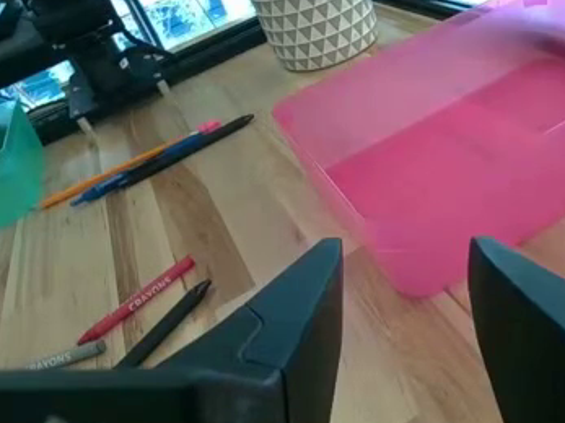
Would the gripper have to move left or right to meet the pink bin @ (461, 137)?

Confirmed: right.

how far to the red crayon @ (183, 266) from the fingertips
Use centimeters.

I'd put it at 30.8 cm.

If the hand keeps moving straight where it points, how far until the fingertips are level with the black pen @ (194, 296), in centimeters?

Around 19.7 cm to go.

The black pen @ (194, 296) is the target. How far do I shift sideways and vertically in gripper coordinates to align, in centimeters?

The alignment correction needed for the black pen @ (194, 296) in the gripper's frame is 12.1 cm to the left and 14.4 cm down.

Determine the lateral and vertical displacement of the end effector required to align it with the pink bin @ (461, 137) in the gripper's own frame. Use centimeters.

The alignment correction needed for the pink bin @ (461, 137) in the gripper's own frame is 6.6 cm to the right and 6.7 cm down.

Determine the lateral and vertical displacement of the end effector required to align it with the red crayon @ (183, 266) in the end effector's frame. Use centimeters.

You'd move 14.0 cm to the left and 14.3 cm down.

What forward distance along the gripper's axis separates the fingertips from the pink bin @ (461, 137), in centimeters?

30.1 cm in the pointing direction.

